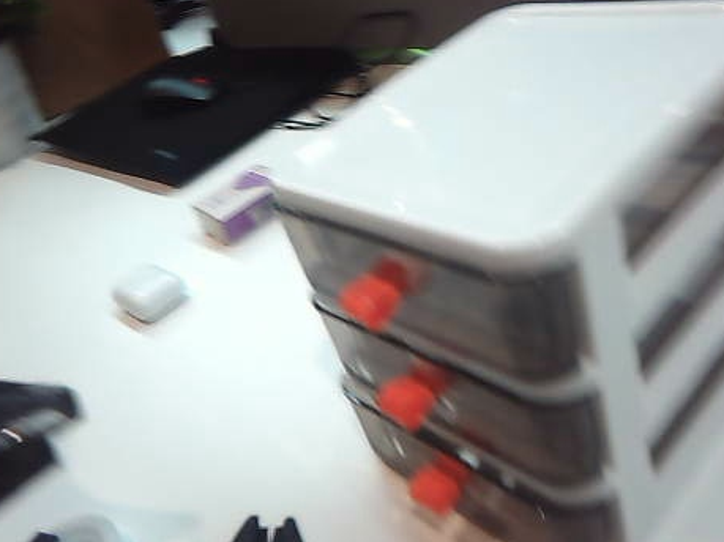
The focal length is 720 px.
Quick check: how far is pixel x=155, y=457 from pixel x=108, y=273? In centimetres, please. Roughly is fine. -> 24 cm
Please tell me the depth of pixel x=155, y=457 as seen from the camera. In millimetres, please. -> 400 mm
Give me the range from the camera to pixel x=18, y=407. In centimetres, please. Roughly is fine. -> 21 cm
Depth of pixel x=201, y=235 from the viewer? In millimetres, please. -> 604 mm
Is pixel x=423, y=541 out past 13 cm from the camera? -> yes
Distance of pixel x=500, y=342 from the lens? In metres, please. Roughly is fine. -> 0.22 m
